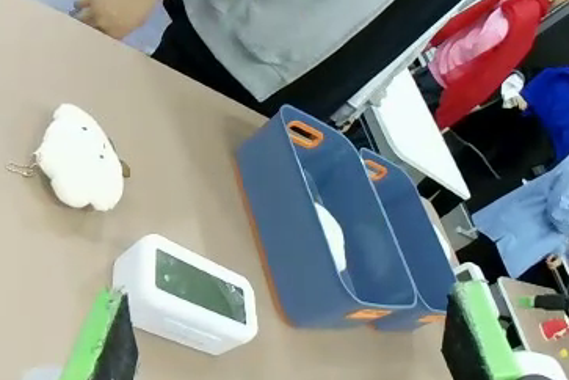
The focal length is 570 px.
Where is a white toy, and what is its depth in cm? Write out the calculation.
Position in the image: (79, 159)
Endpoints: (50, 124), (112, 206)
Size in the image = √((112 - 50)² + (206 - 124)²) = 103 px
Actual size ≈ 9.0 cm
Distance = focal length · actual size / size in the image = 570 · 9.0 / 103 = 49.8 cm
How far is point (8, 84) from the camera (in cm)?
49.3
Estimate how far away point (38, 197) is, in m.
0.456
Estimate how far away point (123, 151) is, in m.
0.577
